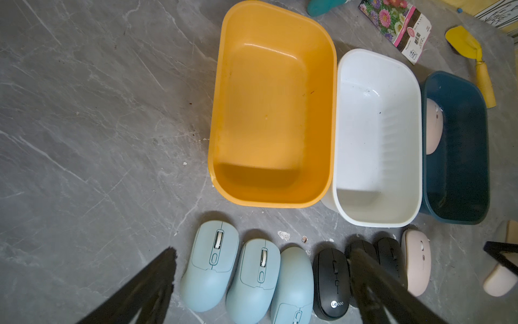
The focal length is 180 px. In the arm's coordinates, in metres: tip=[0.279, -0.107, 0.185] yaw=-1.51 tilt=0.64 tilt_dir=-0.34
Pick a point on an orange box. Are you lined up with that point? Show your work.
Orange box: at (272, 128)
Spot straight below the gripper: (226, 208)
Gap right in the image ≈ 0.069 m
Gap up in the image ≈ 0.114 m
Image right, in the arm's axes = (cos(yaw), sin(yaw)) = (cos(-1.51), sin(-1.51)) = (0.061, -0.998)
Image up, in the arm's axes = (-sin(yaw), cos(yaw)) = (0.998, 0.061)
Move = gap right × image right + gap up × image up = 0.069 × (0.061, -0.998) + 0.114 × (0.998, 0.061) = (0.118, -0.062) m
Target = tip + move = (0.279, -0.107) + (0.118, -0.062) = (0.397, -0.169) m
Length of the move = √(0.118² + (-0.062)²) = 0.133 m
Lined up (within 0.02 m)? 0.133 ≥ 0.02, so no
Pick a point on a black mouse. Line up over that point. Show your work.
Black mouse: at (331, 296)
Spot straight below the gripper: (226, 208)
Gap right in the image ≈ 0.148 m
Gap up in the image ≈ -0.117 m
Image right, in the arm's axes = (cos(yaw), sin(yaw)) = (cos(-1.51), sin(-1.51)) = (0.061, -0.998)
Image up, in the arm's axes = (-sin(yaw), cos(yaw)) = (0.998, 0.061)
Move = gap right × image right + gap up × image up = 0.148 × (0.061, -0.998) + (-0.117) × (0.998, 0.061) = (-0.108, -0.155) m
Target = tip + move = (0.279, -0.107) + (-0.108, -0.155) = (0.171, -0.262) m
Length of the move = √((-0.108)² + (-0.155)²) = 0.189 m
Already lined up (within 0.02 m)? 0.189 ≥ 0.02, so no
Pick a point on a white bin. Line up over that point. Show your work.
White bin: at (375, 191)
Spot straight below the gripper: (226, 208)
Gap right in the image ≈ 0.270 m
Gap up in the image ≈ 0.017 m
Image right, in the arm's axes = (cos(yaw), sin(yaw)) = (cos(-1.51), sin(-1.51)) = (0.061, -0.998)
Image up, in the arm's axes = (-sin(yaw), cos(yaw)) = (0.998, 0.061)
Move = gap right × image right + gap up × image up = 0.270 × (0.061, -0.998) + 0.017 × (0.998, 0.061) = (0.033, -0.268) m
Target = tip + move = (0.279, -0.107) + (0.033, -0.268) = (0.312, -0.375) m
Length of the move = √(0.033² + (-0.268)²) = 0.270 m
Already lined up (within 0.02 m)? 0.270 ≥ 0.02, so no
